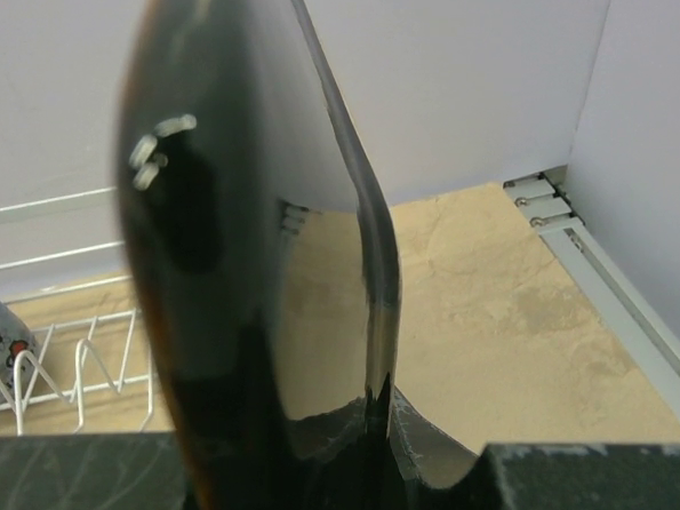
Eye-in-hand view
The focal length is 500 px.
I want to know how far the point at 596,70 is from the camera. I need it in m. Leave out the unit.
0.404
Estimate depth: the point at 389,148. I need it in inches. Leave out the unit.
16.6
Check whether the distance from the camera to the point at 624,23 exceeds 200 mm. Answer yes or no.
Yes
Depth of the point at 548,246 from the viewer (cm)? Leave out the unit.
41.7
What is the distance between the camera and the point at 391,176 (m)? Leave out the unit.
0.443
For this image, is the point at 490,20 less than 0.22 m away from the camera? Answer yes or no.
No
